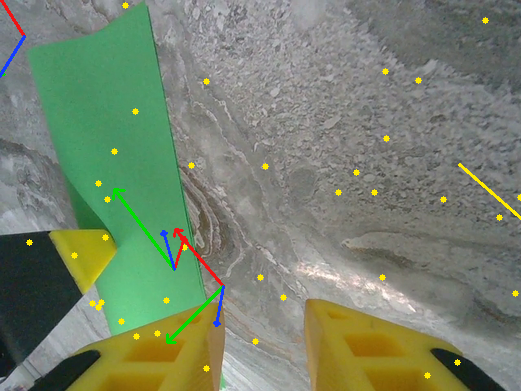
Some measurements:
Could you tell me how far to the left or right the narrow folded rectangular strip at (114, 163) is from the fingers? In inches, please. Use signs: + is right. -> -3.2
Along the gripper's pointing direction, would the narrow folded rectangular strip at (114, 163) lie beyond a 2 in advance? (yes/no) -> Yes
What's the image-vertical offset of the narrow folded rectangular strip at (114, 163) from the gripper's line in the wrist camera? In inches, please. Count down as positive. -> -0.5
